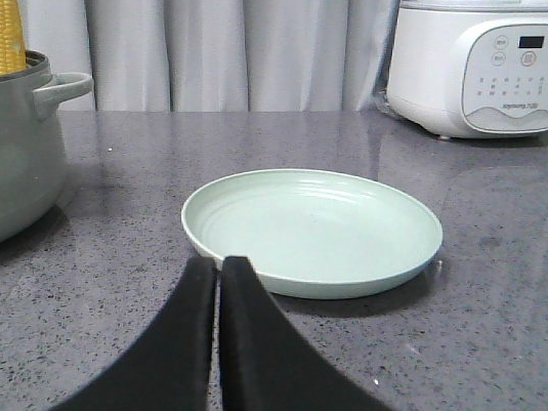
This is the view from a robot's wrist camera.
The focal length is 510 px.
[request] Project the fingertip-to-pale green plate vector onto the approach axis: how long is it, in centimeters? Number only.
[reply] 26
[request] I need to center on the pale green plate. Shift left or right?
[reply] right
